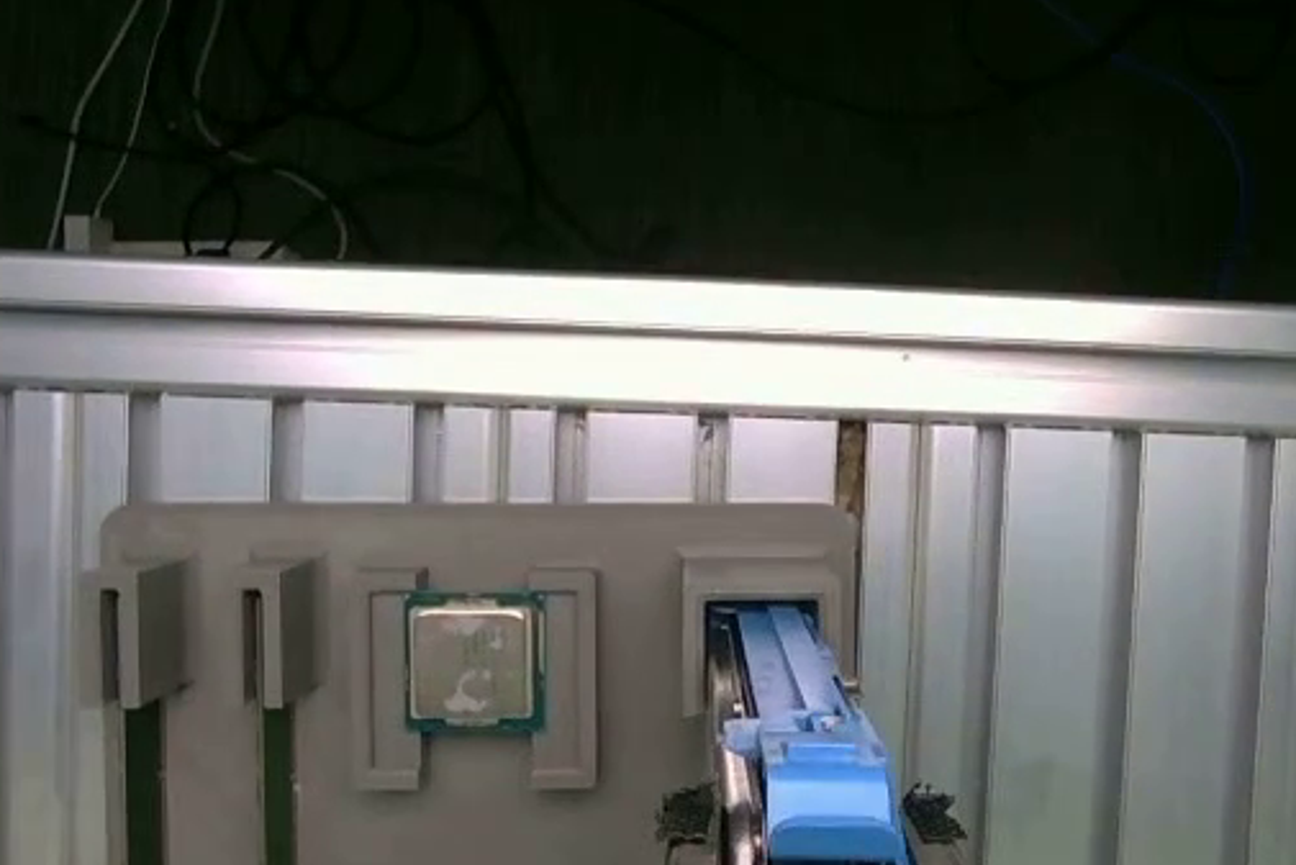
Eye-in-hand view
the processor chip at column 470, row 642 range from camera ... 0.27 metres.
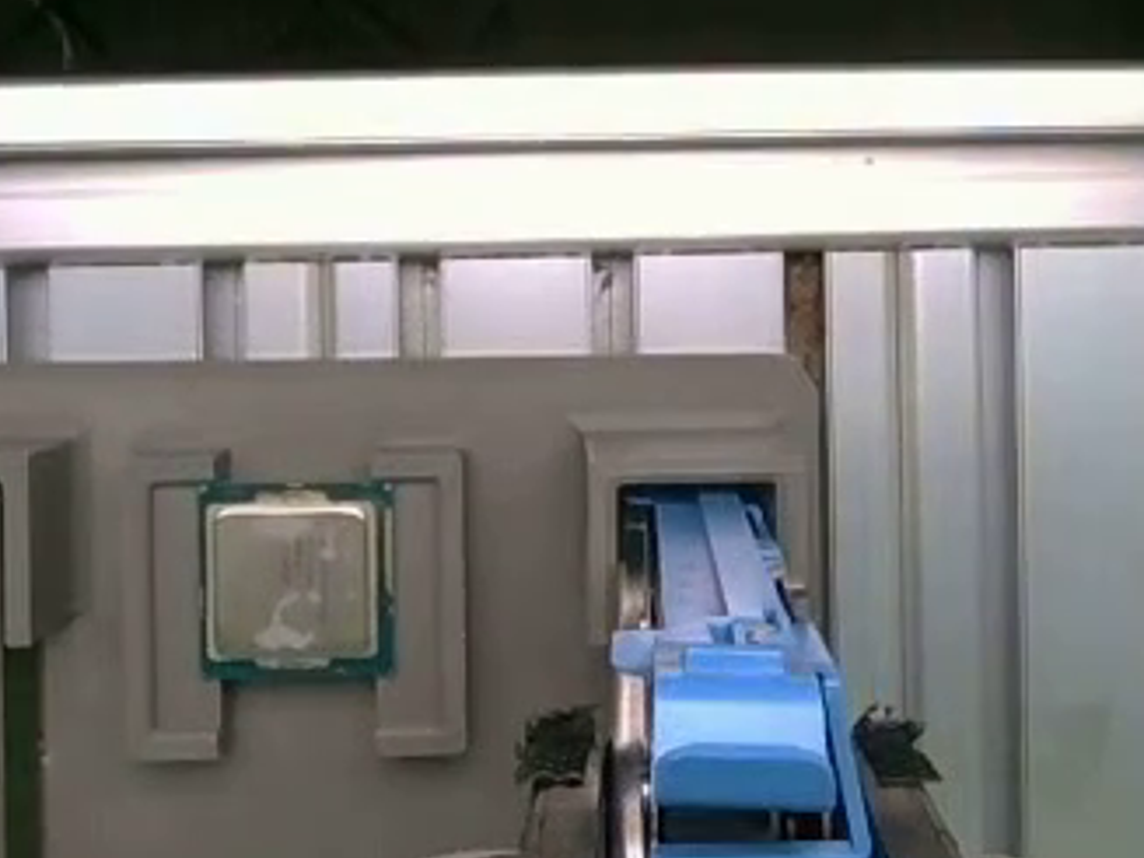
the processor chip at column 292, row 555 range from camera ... 0.26 metres.
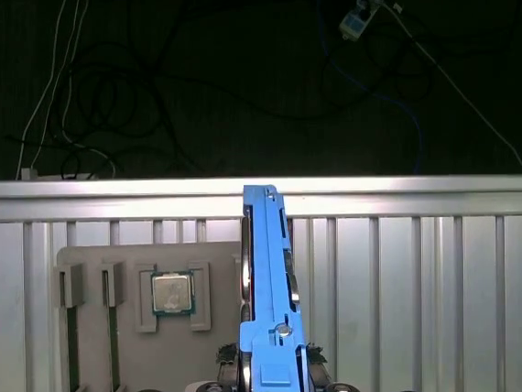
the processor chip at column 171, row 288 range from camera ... 0.31 metres.
